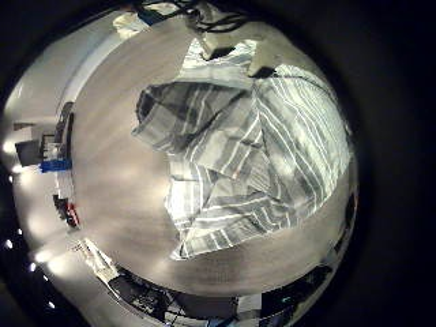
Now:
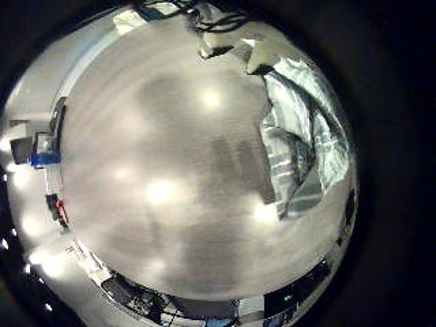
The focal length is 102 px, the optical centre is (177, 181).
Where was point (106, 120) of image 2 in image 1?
[118, 133]
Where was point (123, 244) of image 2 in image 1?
[134, 244]
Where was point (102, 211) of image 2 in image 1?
[116, 215]
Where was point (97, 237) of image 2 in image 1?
[108, 238]
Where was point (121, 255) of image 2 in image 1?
[132, 254]
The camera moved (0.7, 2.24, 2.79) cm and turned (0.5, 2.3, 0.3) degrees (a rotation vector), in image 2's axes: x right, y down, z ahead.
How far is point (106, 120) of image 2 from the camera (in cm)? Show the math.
In image 1: (118, 133)
Lens distortion: too large to triangulate
Depth by eye ≈ 16.9 cm
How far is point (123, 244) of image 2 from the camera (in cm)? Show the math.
In image 1: (134, 244)
Lens distortion: too large to triangulate
Depth by eye ≈ 21.2 cm
